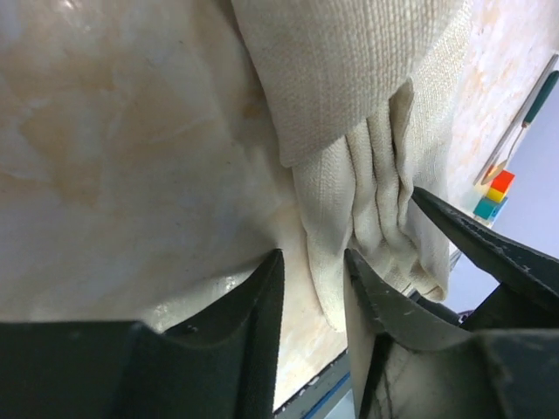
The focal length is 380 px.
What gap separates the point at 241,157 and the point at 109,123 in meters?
0.04

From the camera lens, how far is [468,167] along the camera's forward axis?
367 mm

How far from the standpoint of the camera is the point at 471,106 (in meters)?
0.26

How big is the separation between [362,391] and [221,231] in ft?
0.19

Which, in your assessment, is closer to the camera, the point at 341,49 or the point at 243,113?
the point at 341,49

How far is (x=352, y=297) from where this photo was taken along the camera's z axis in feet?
0.34

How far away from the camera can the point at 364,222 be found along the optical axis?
16.9 centimetres

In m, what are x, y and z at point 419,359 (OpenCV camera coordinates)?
(0.017, 0.018, 0.044)

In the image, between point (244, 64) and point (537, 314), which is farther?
point (537, 314)

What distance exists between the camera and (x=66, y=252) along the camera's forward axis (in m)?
0.08

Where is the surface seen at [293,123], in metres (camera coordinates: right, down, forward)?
(0.004, -0.021, 0.094)

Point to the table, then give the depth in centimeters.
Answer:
(68, 175), 7.2 centimeters

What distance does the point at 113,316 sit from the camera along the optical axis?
100 mm

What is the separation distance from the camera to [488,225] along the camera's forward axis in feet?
2.10

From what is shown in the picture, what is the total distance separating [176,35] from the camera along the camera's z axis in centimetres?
7.3

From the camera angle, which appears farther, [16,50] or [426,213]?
[426,213]

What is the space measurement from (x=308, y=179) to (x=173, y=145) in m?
0.05

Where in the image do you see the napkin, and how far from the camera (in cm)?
[348,70], 7.9 cm
